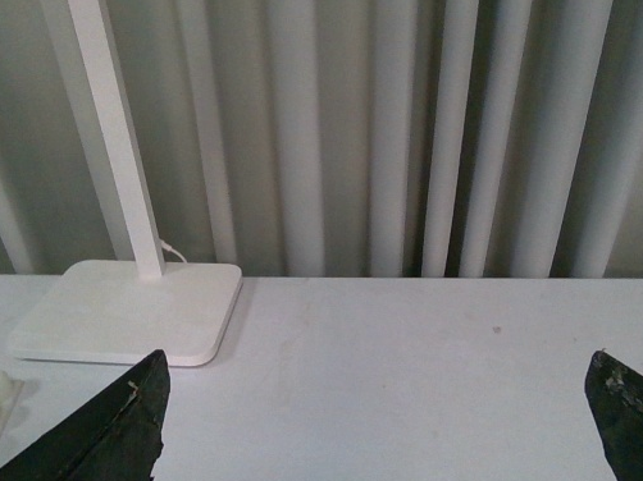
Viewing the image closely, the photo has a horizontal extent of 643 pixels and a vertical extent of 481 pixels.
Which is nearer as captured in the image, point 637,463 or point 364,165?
point 637,463

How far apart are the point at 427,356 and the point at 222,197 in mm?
294

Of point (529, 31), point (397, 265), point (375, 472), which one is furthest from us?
point (397, 265)

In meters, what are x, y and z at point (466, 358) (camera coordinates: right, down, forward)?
(0.139, 0.113, 0.484)

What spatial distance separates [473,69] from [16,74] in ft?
1.62

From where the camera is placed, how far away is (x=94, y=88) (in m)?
0.46

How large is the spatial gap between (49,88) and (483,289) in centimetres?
54.1

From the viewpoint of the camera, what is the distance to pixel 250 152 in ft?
1.95

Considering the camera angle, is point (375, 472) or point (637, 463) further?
point (375, 472)

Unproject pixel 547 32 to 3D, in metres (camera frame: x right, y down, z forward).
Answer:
(0.220, -0.203, 0.494)

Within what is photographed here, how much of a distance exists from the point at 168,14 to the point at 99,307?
314 millimetres

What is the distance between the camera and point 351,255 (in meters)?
0.66

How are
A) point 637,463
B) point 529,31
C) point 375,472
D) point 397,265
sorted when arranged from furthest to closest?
point 397,265 > point 529,31 > point 375,472 > point 637,463

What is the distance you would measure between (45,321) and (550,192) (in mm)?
544

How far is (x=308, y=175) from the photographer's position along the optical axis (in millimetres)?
588

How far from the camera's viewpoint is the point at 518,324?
53.2 cm

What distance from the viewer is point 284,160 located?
1.921 ft

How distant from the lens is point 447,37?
490 mm

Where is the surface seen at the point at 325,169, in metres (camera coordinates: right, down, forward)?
(0.005, -0.082, 0.596)

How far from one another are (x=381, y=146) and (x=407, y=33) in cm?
11.9

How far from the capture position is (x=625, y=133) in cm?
51.6

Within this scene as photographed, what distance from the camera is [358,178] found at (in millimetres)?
604

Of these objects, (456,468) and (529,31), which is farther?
(529,31)
